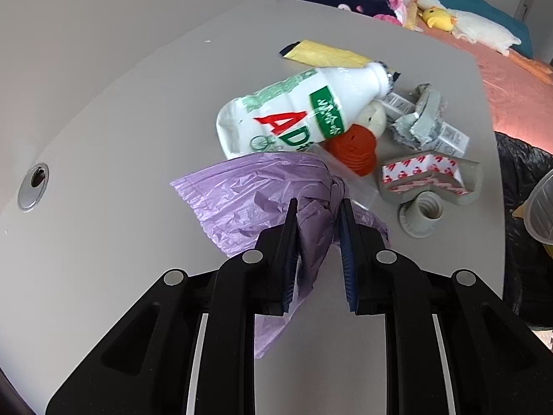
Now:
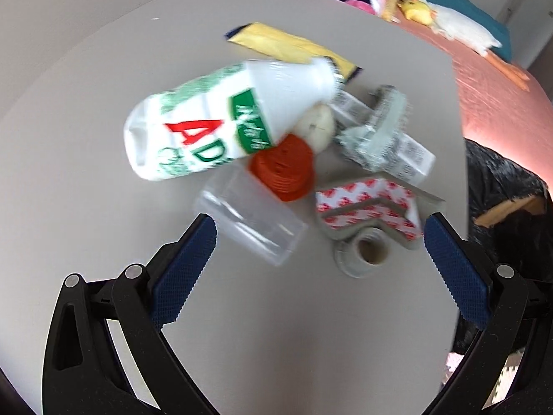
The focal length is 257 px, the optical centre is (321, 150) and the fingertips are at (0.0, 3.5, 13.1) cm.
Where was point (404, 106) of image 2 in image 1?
[440, 100]
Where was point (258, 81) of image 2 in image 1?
[331, 81]
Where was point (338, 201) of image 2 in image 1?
[398, 174]
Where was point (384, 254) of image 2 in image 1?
[439, 211]
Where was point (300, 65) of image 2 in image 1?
[360, 69]
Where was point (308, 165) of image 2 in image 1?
[373, 147]
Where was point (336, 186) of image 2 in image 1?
[396, 161]
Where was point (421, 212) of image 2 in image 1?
[463, 175]
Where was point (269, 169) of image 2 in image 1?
[343, 150]
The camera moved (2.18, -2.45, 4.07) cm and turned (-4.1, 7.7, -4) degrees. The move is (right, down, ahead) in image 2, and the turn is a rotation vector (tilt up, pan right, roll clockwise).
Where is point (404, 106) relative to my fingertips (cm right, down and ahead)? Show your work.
Match in image 1: (440, 100)
Lens distortion: too large to triangulate
Depth by eye ≈ 20.4 cm
Right of the camera ≈ 6.9 cm
Down from the camera ≈ -3.7 cm
From the fingertips = (right, down, depth) - fingertips = (6.9, -3.7, 20.4) - (0.0, 3.5, 13.1) = (6.9, -7.2, 7.3) cm
Would closing now pinch that exact spot? no
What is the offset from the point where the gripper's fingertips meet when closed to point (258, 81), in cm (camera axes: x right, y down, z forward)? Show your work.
Match in image 1: (331, 81)
Lens distortion: small
Without the rotation = (331, 81) rotated by (4.1, -7.7, 4) degrees = (302, 60)
Parallax in x = 302 - 258 = 44 px
Pixels from centre = 302 - 321 = -19 px
Depth = (focal length · move right - pixels from centre · move ahead) / parallax = (257 · 2.18 - (-19) · 4.07) / 44 = (560.26 - (-77.33)) / 44 = 637.59 / 44 = 14.5 cm
Right of the camera ≈ -3.7 cm
Down from the camera ≈ -4.1 cm
From the fingertips = (right, down, depth) - fingertips = (-3.7, -4.1, 14.5) - (0.0, 3.5, 13.1) = (-3.7, -7.6, 1.4) cm
Would closing now pinch that exact spot? no
